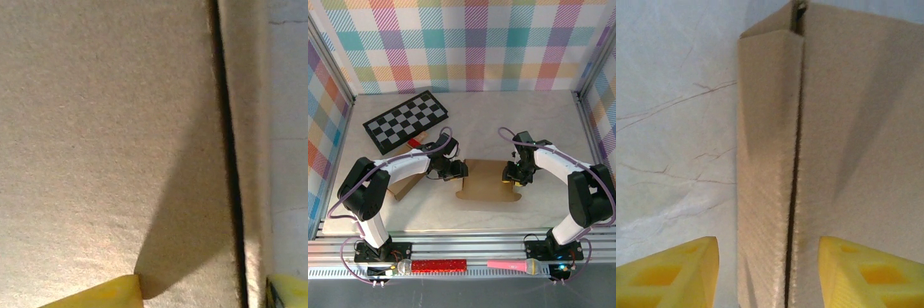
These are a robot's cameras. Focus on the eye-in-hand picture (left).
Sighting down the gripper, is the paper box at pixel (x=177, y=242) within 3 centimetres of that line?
Yes.
